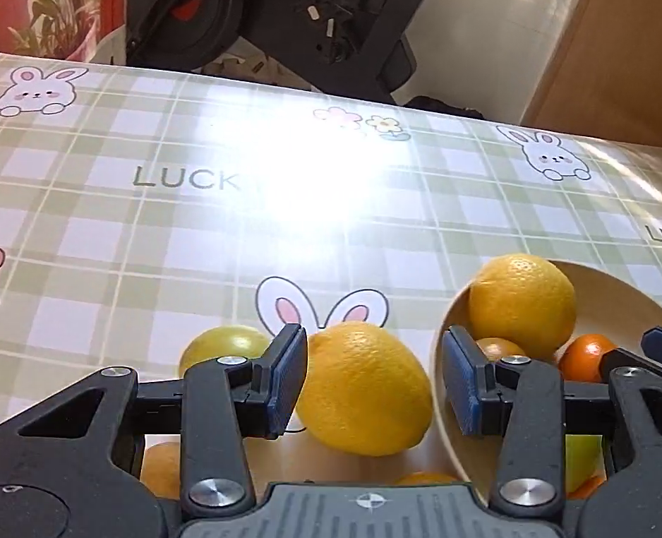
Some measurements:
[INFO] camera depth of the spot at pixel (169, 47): 45.3 inches
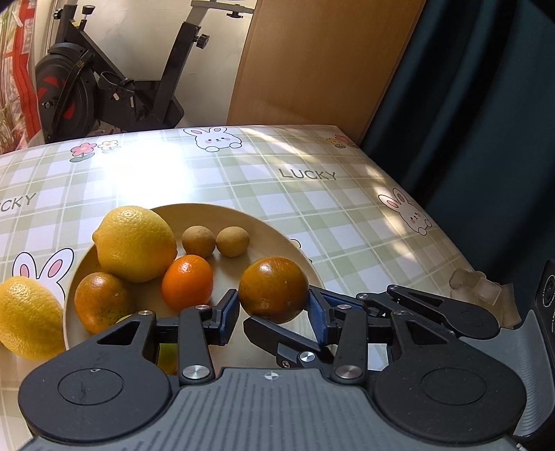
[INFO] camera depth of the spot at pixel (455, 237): 14.7 inches
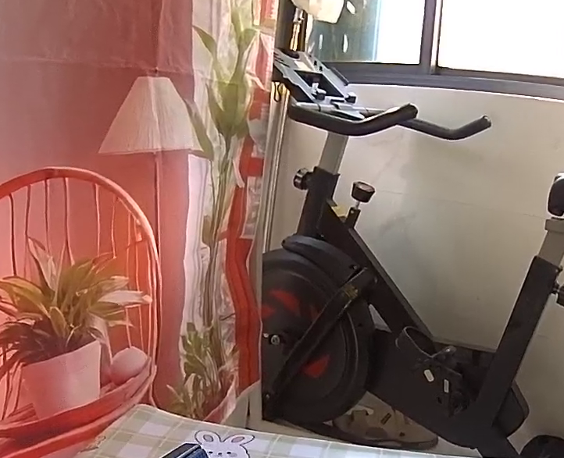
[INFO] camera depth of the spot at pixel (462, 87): 58.3 inches
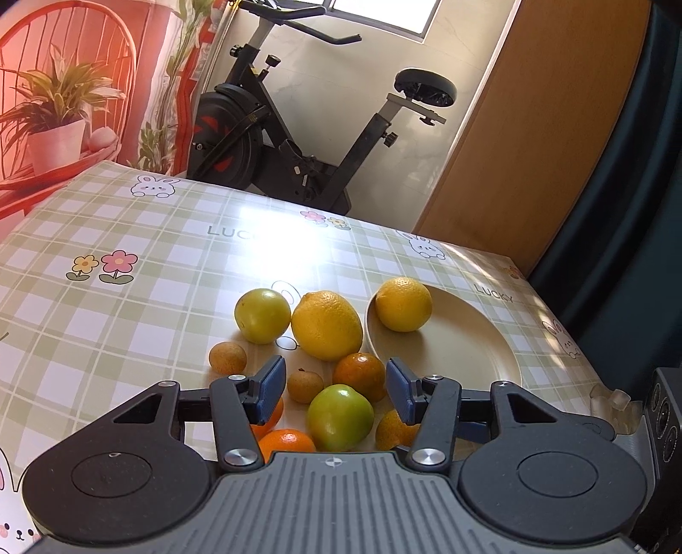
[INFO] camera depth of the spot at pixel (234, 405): 3.4 inches
